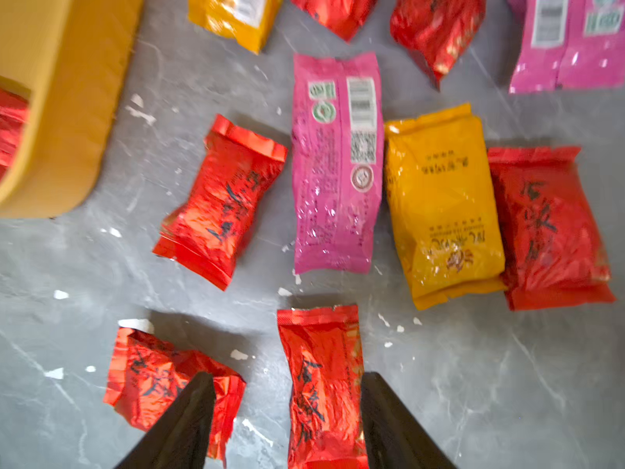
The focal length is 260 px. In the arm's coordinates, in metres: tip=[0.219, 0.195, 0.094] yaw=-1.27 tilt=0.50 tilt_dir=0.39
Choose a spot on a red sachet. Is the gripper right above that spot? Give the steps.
Red sachet: at (321, 357)
Going straight down, the gripper lands at: (289, 323)
Gap right in the image ~ 0.020 m
Gap up in the image ~ -0.018 m
Image right, in the arm's axes = (cos(yaw), sin(yaw)) = (cos(-1.27), sin(-1.27)) = (0.296, -0.955)
Image up, in the arm's axes = (-sin(yaw), cos(yaw)) = (0.955, 0.296)
Move = gap right * image right + gap up * image up = 0.020 * (0.296, -0.955) + (-0.018) * (0.955, 0.296) = (-0.011, -0.024) m
Target = tip + move = (0.219, 0.195) + (-0.011, -0.024) = (0.208, 0.171) m
Length of the move = sqrt((-0.011)**2 + (-0.024)**2) = 0.026 m
Lined up (within 0.02 m)? 0.026 >= 0.02, so no
